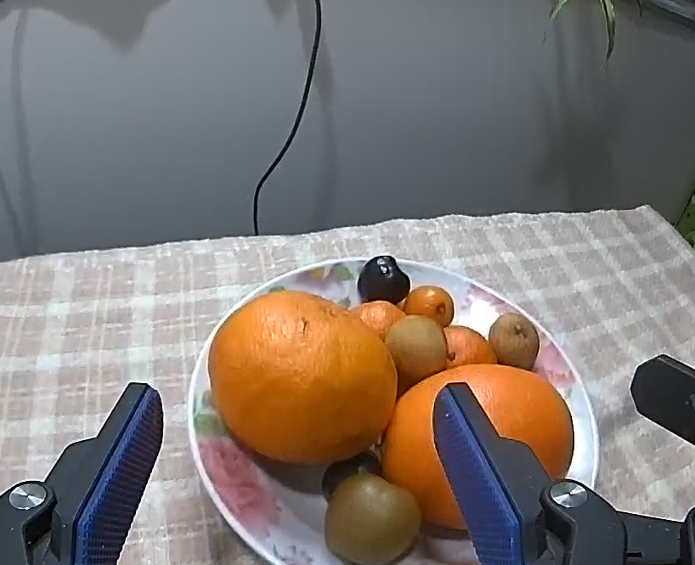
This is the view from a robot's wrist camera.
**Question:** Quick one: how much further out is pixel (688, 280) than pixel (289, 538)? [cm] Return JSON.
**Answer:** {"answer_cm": 20.4}

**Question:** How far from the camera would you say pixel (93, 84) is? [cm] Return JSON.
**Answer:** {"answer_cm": 35.9}

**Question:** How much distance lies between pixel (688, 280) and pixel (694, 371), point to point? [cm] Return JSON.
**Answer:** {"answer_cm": 31.5}

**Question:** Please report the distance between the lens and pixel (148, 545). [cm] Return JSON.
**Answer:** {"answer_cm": 17.8}

